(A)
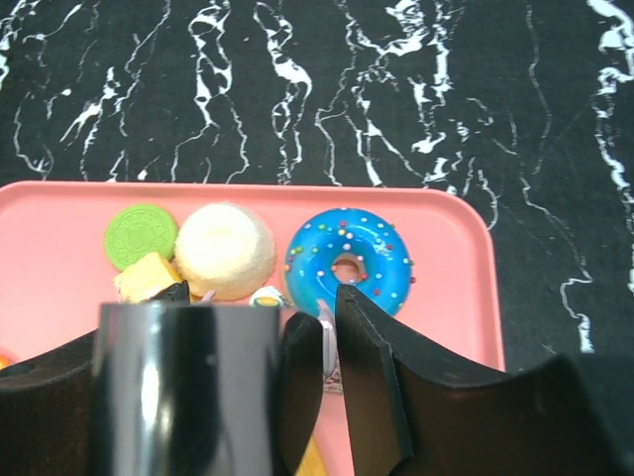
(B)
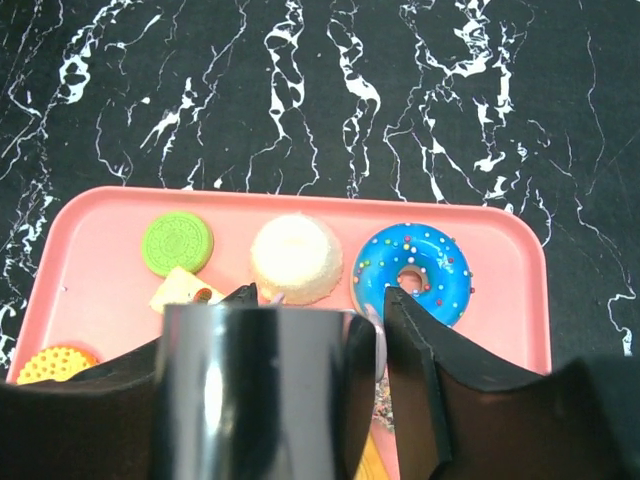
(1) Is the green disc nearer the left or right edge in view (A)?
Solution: Left
